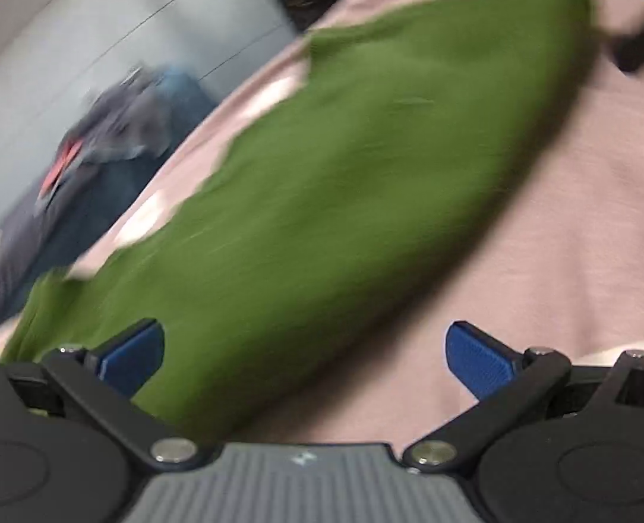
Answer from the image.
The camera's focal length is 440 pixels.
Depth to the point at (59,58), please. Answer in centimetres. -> about 122 centimeters
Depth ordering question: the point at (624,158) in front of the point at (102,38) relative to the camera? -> yes
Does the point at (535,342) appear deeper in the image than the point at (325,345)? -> no
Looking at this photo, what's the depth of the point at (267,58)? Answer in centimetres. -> about 140 centimeters
